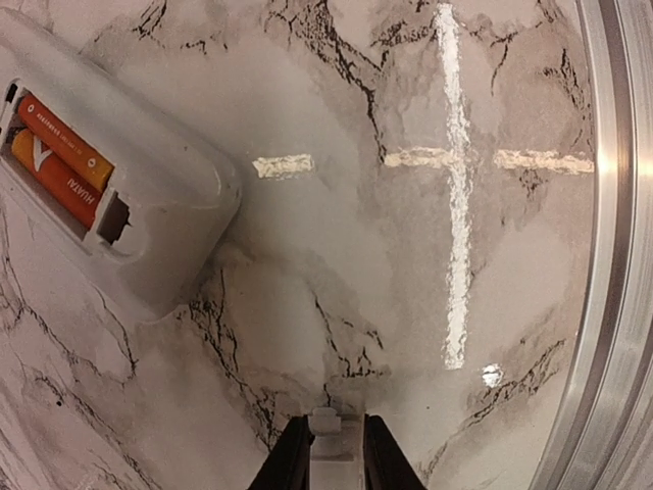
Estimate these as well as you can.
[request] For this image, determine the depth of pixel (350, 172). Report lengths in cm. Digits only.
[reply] 8.5
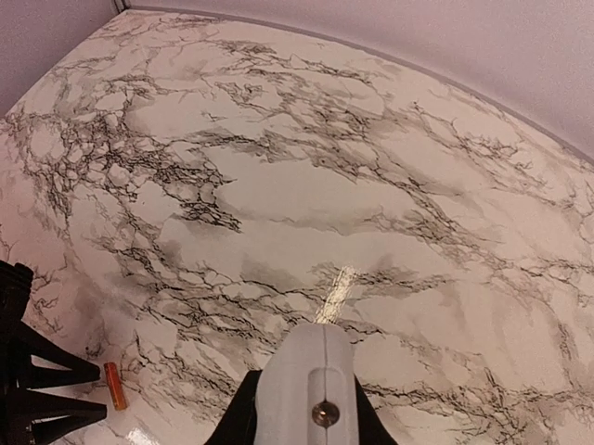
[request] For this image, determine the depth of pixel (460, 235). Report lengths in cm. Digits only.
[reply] 27.8
